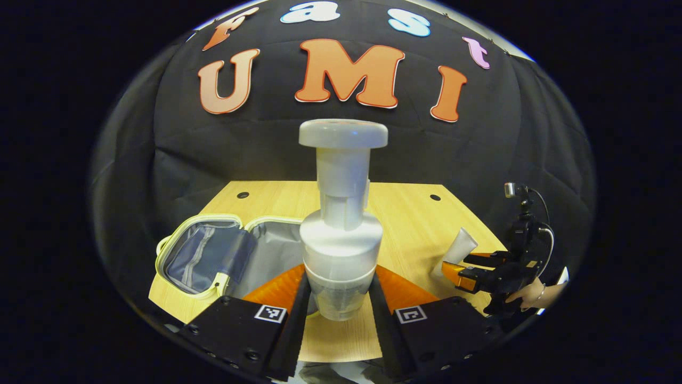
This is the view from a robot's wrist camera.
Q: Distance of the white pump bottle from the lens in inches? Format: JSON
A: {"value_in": 3.4}
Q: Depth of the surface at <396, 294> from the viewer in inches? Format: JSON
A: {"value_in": 3.5}
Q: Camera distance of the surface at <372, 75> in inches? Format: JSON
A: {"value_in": 17.8}
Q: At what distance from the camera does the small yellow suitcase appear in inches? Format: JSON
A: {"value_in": 13.6}
